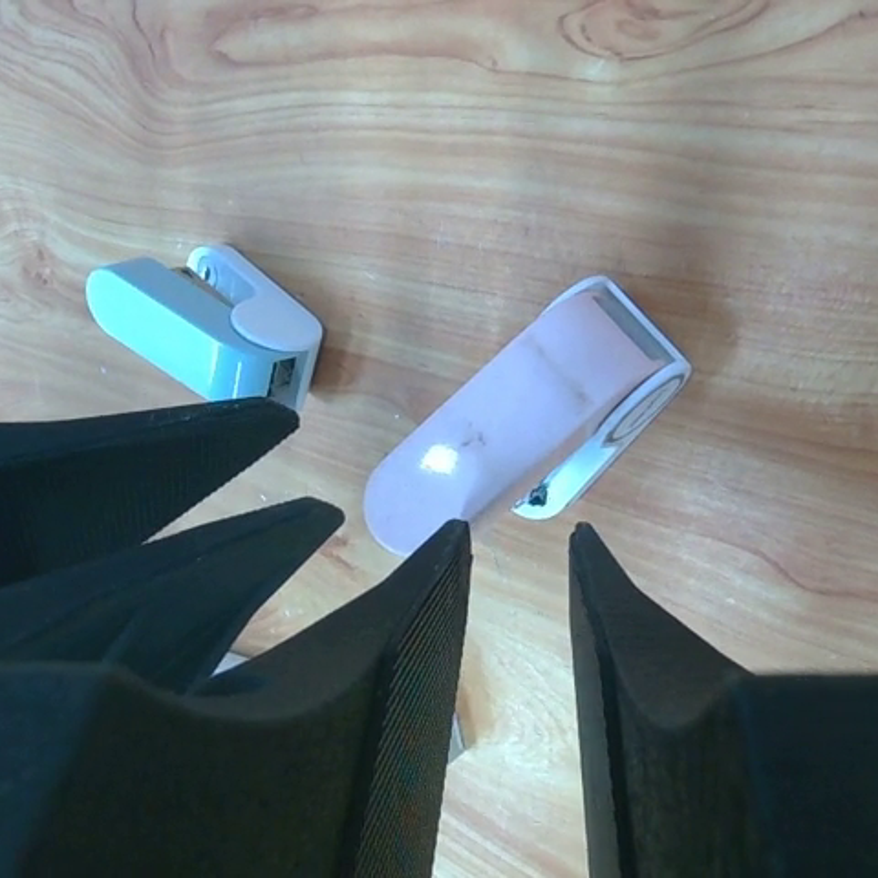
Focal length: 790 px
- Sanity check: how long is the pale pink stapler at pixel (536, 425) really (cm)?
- Approx. 6.8cm
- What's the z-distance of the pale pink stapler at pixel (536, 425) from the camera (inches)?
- Approx. 5.9in
